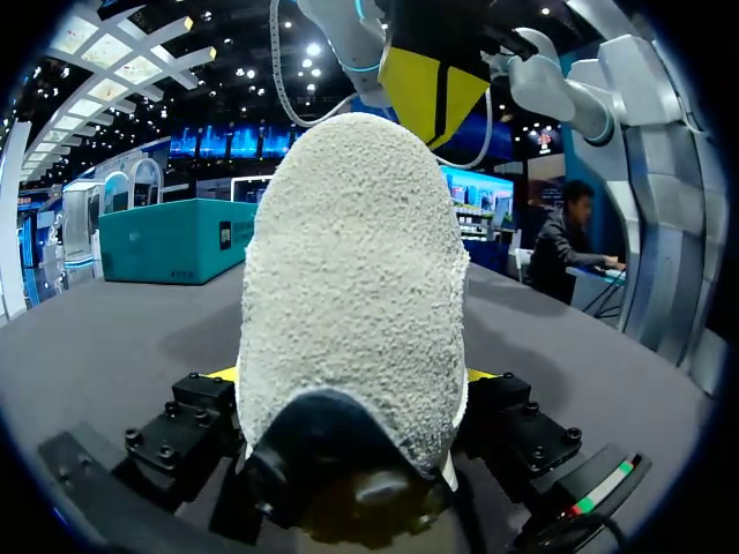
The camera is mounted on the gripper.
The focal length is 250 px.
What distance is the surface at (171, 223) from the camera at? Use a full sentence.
The camera sees the surface at (171, 223) at a depth of 30.3 centimeters.

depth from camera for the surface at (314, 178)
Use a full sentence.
Relative to the camera, the surface at (314, 178) sits at a depth of 6.3 centimeters.

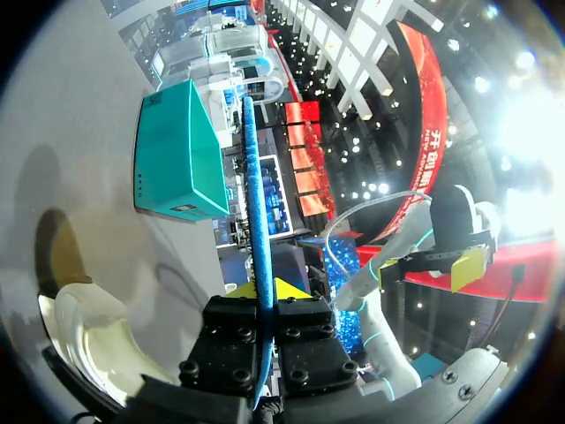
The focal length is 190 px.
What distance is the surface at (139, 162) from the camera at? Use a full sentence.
The camera sees the surface at (139, 162) at a depth of 30.6 centimeters.

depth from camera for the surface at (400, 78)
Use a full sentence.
Relative to the camera, the surface at (400, 78) sits at a depth of 310.6 centimeters.

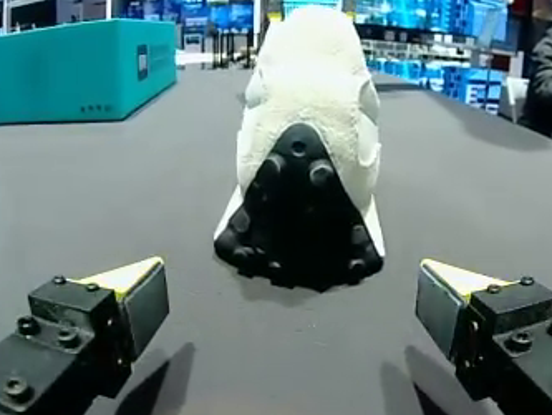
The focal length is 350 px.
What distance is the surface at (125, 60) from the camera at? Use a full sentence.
The camera sees the surface at (125, 60) at a depth of 42.6 centimeters.

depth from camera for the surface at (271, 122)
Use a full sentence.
Relative to the camera, the surface at (271, 122) sits at a depth of 14.7 centimeters.

